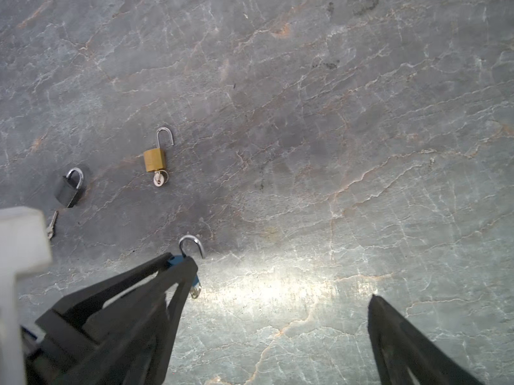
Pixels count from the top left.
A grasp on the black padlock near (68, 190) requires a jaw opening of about 3 cm.
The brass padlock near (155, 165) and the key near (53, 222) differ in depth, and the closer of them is the brass padlock.
